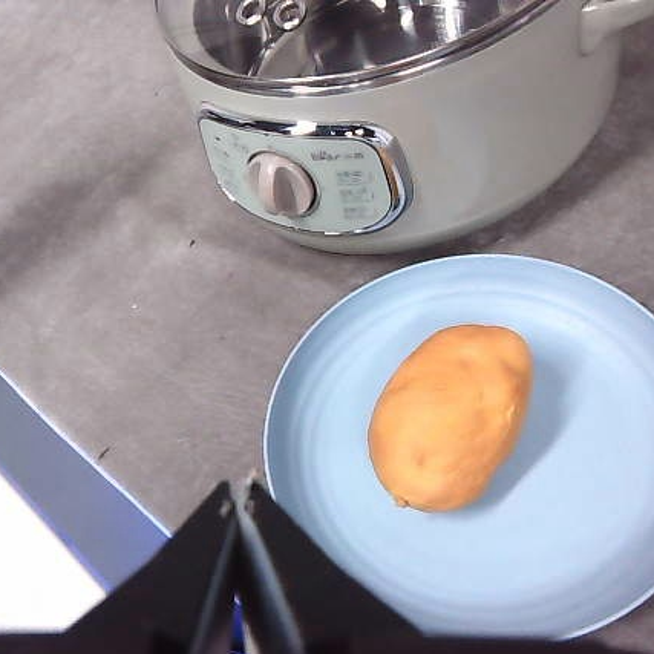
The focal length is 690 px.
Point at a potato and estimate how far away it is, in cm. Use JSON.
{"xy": [449, 412], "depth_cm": 29.6}
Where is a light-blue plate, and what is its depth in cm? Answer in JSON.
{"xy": [591, 513], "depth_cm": 30.9}
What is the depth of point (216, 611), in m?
0.099
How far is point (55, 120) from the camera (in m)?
0.604
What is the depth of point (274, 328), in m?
0.420
